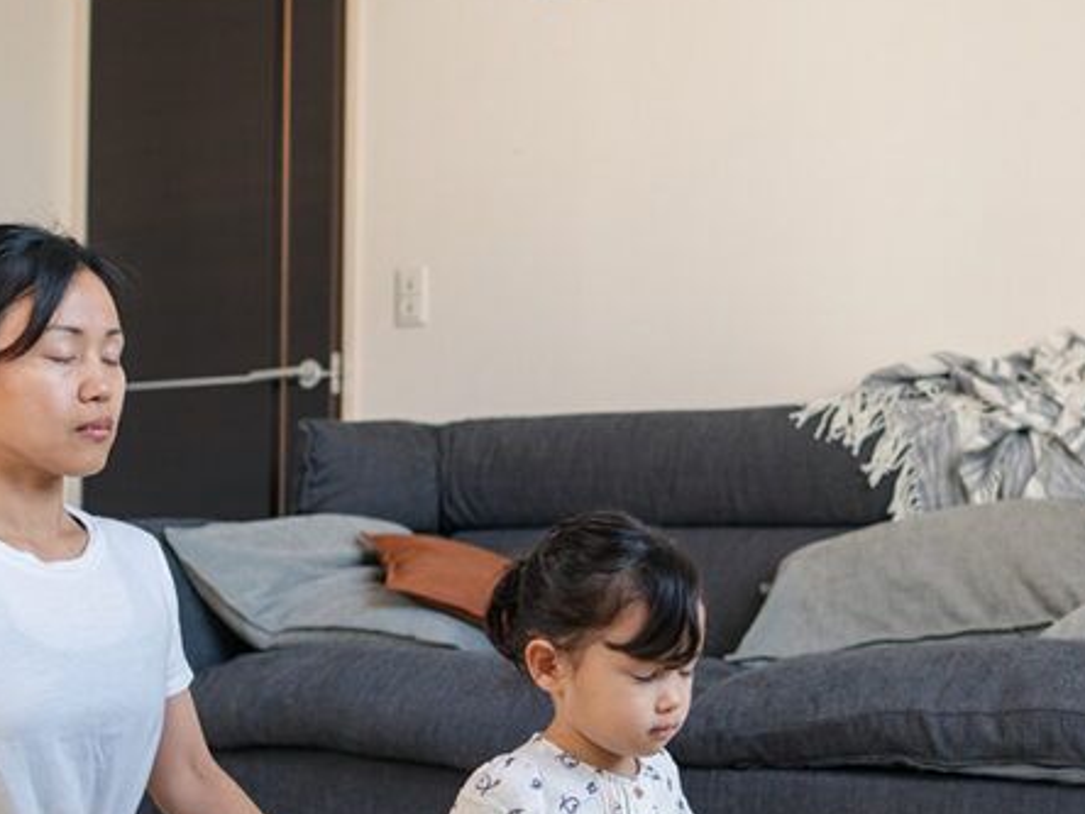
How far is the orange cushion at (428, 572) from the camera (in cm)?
300.0
